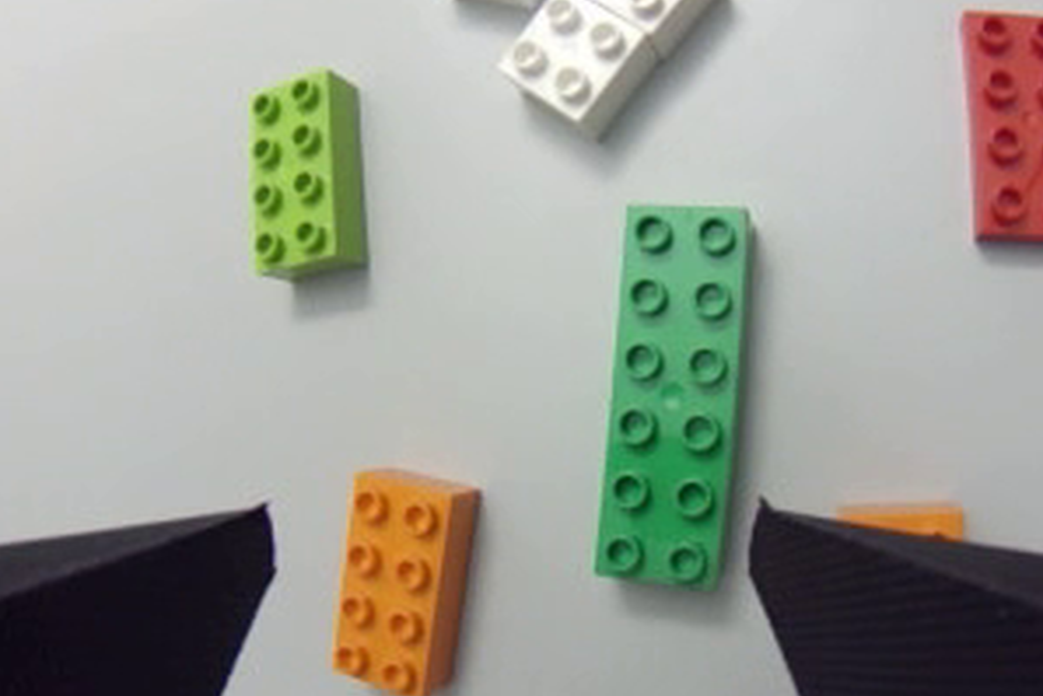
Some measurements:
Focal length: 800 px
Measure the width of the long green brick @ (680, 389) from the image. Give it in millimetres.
It measures about 32 mm.

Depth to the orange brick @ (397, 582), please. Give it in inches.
Approximately 8.3 in.

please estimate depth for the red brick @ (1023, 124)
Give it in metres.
0.169 m.

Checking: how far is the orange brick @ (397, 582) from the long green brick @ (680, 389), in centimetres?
9.4 cm

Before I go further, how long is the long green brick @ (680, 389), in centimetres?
Roughly 9.5 cm at its longest.

